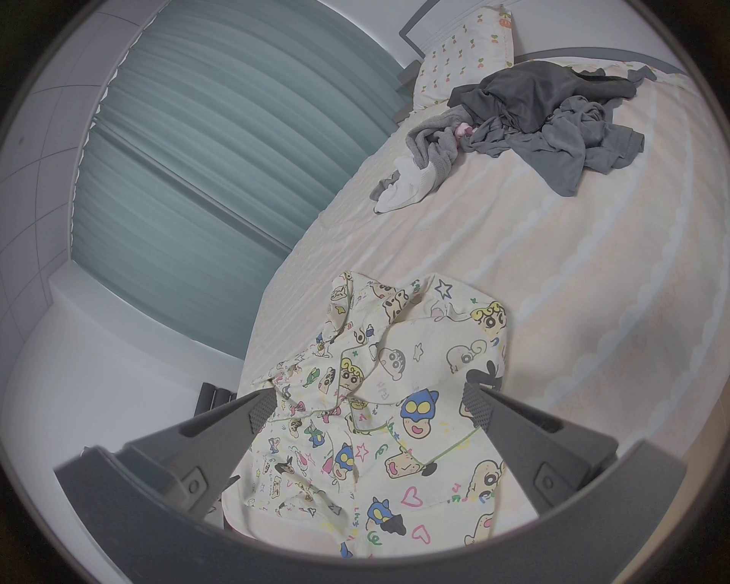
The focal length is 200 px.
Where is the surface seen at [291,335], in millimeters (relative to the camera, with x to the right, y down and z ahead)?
(-220, 131, 567)

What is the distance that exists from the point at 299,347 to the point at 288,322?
185 mm

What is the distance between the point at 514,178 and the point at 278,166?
1.47 meters

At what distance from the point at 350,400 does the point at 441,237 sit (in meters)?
0.28

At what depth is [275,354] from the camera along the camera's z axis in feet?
1.98

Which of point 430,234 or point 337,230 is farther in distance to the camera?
point 337,230

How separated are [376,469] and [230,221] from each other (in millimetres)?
1731

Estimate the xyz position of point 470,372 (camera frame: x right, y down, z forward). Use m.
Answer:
(0.086, 0.065, 0.142)

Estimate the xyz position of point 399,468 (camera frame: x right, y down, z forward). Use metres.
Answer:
(0.037, 0.182, 0.159)

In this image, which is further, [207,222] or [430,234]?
[207,222]

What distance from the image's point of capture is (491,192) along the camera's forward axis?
0.820ft

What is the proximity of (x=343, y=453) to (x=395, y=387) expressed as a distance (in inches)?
4.84

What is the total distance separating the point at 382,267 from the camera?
36.9 cm

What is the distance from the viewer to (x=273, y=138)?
1.06 m

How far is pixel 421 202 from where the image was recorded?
0.38 m

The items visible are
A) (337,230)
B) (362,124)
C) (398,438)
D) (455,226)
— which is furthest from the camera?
(362,124)

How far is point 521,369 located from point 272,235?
5.500 ft

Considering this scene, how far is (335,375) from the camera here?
319mm

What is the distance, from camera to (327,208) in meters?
1.13

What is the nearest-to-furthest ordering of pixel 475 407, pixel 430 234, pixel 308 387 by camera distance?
pixel 475 407 < pixel 430 234 < pixel 308 387

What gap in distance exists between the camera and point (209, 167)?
1.04m

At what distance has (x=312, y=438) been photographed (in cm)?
27.8
